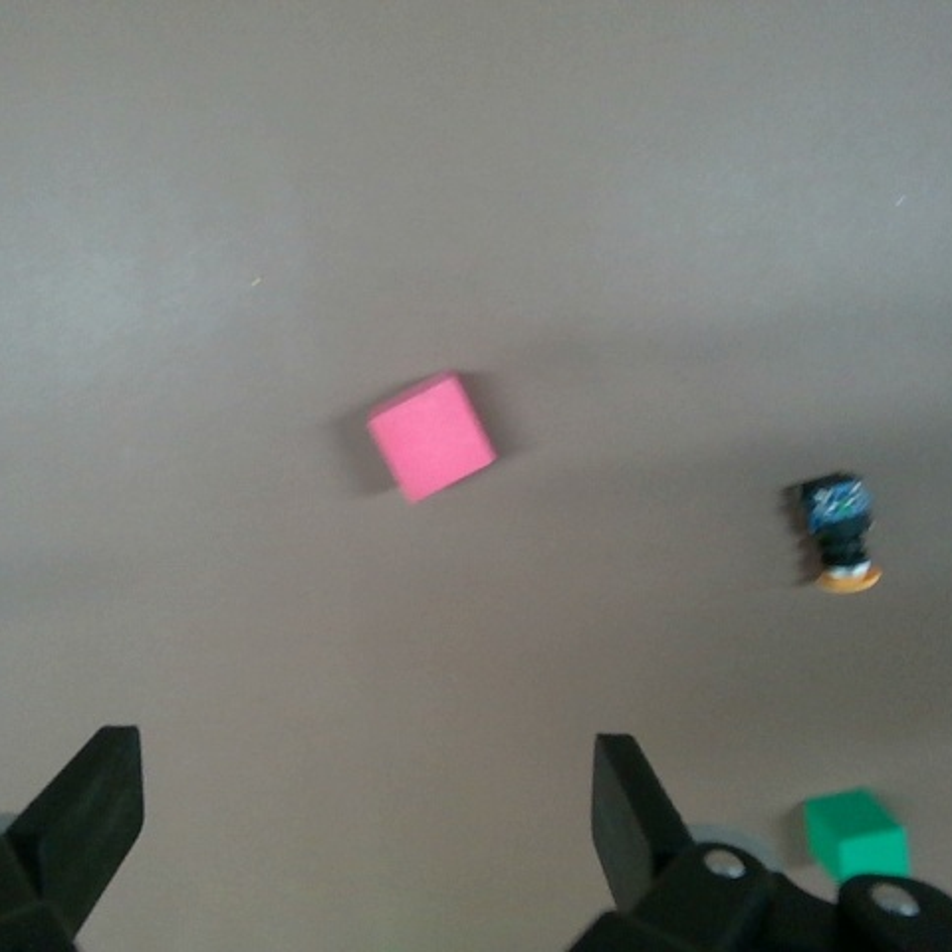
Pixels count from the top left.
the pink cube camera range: 47.6 centimeters
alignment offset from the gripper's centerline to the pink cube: Right: 1.9 centimeters / up: 6.4 centimeters
